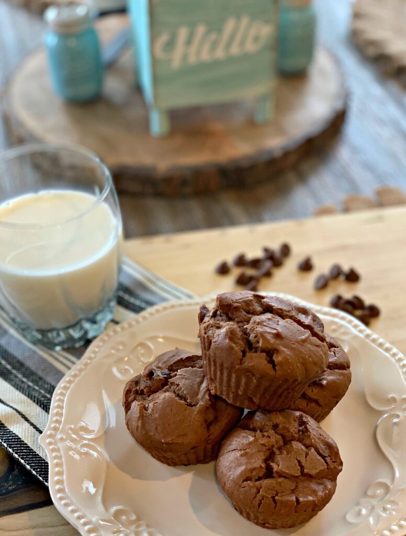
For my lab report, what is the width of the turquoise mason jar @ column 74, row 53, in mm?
For the turquoise mason jar @ column 74, row 53, the width is 51 mm.

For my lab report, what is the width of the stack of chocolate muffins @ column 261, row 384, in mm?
For the stack of chocolate muffins @ column 261, row 384, the width is 126 mm.

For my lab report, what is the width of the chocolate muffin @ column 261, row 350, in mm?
For the chocolate muffin @ column 261, row 350, the width is 69 mm.

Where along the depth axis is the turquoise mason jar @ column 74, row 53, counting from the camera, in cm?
Relative to the camera, the turquoise mason jar @ column 74, row 53 sits at a depth of 91.3 cm.

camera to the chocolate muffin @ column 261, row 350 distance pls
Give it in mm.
Relative to the camera, the chocolate muffin @ column 261, row 350 sits at a depth of 498 mm.

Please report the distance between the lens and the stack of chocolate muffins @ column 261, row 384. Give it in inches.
Measured from the camera, the stack of chocolate muffins @ column 261, row 384 is 19.6 in away.

